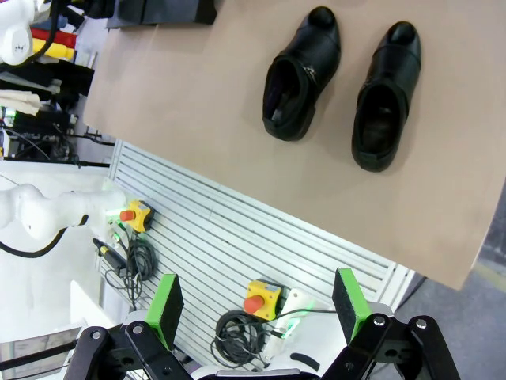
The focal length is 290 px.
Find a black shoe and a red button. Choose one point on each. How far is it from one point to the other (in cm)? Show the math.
Black shoe: at (303, 69), depth ≈ 41.6 cm
Red button: at (254, 302), depth ≈ 62.4 cm
Gap in the image plane ≈ 44.6 cm
Depth gap = 62.4 − 41.6 = 20.8 cm
Distance = √(gap in the image plane² + depth gap²) = √(44.6² + 20.8²) = 49.2 cm
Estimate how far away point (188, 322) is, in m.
0.847
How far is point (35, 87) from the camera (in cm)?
140.2
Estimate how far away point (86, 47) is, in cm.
261.1
